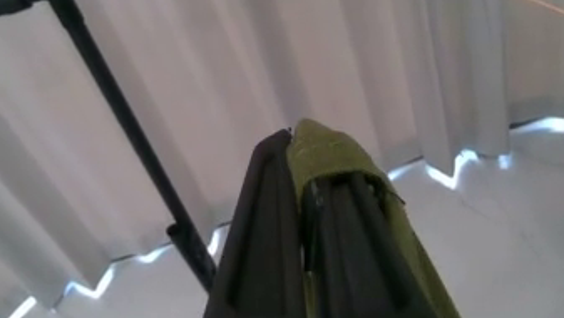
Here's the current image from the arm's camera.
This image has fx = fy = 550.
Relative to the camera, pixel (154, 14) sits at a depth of 1.29 meters.
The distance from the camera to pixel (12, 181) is 1.48 meters.
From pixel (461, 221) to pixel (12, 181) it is 1.26 meters.
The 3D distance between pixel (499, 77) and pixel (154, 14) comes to 0.92 meters.
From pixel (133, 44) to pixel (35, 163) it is 0.48 meters.
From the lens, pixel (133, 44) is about 1.34 meters away.
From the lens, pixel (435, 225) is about 1.56 meters away.
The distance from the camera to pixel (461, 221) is 1.55 meters.
